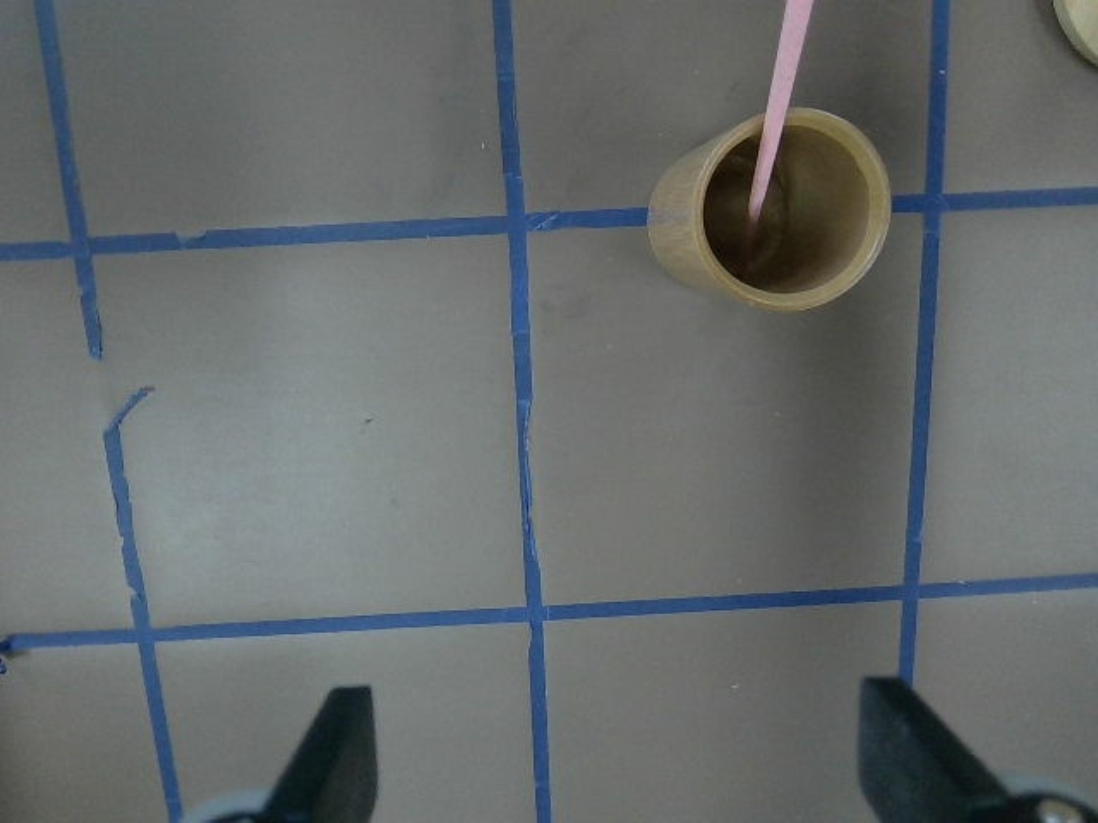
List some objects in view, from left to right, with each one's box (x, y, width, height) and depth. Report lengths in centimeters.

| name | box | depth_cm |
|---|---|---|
| beige cup | [649, 108, 241, 202] | 38.3 |
| pink stick | [748, 0, 65, 242] | 29.1 |

